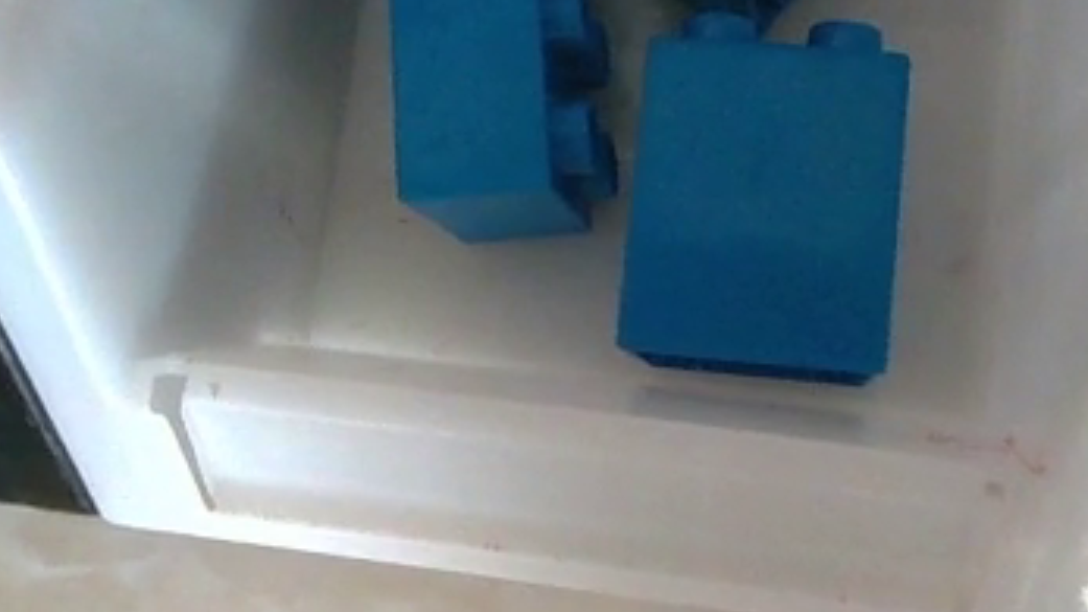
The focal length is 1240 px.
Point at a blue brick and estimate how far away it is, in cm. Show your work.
Pixel: (766, 189)
Endpoints: (751, 372), (777, 44)
Size in the image = sqrt((777 - 751)**2 + (372 - 44)**2) = 329 px
Physical size ~ 3.9 cm
Depth = focal length * physical size / size in the image = 1240 * 3.9 / 329 = 14.7 cm
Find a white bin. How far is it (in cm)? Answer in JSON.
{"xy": [145, 105], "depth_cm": 13.3}
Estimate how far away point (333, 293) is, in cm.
18.4
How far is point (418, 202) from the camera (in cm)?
15.1
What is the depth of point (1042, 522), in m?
0.125
